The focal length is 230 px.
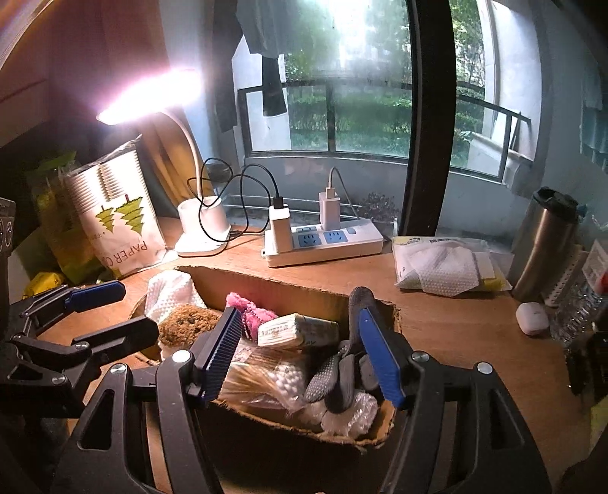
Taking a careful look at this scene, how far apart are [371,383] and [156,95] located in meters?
0.375

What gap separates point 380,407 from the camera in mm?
137

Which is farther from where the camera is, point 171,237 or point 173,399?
point 171,237

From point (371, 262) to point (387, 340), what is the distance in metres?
0.284

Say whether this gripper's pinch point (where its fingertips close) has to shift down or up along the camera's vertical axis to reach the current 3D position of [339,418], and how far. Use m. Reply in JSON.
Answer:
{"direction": "down", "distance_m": 0.086}

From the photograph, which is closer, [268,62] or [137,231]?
[137,231]

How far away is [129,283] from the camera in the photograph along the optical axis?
0.338m

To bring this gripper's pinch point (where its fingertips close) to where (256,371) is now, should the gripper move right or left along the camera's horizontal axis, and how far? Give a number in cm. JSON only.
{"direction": "left", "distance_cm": 3.8}

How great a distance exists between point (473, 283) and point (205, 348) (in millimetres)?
328

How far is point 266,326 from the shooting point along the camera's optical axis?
0.653 feet

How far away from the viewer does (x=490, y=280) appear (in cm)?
25.2

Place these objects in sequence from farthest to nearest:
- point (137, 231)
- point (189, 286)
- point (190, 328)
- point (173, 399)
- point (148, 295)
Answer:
point (137, 231), point (189, 286), point (148, 295), point (190, 328), point (173, 399)

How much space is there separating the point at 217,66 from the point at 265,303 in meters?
0.495

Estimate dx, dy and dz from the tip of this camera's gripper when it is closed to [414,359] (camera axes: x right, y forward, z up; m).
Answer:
(0.042, -0.056, -0.005)

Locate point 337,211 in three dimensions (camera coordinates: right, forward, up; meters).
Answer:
(0.060, 0.377, 0.061)

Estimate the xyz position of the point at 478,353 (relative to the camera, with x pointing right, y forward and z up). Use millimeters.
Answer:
(214, 199, -127)

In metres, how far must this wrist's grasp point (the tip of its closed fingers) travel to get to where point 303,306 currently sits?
0.110

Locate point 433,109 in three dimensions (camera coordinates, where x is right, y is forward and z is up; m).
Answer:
(0.228, 0.303, 0.240)

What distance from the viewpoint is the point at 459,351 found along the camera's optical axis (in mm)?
209

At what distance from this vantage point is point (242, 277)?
248 millimetres

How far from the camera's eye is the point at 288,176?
20.66 inches

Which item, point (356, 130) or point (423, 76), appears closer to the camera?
point (423, 76)

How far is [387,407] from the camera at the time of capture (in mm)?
132

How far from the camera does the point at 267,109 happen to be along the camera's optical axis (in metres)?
0.440

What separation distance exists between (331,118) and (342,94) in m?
0.058

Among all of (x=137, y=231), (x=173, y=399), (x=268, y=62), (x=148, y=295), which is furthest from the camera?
(x=268, y=62)
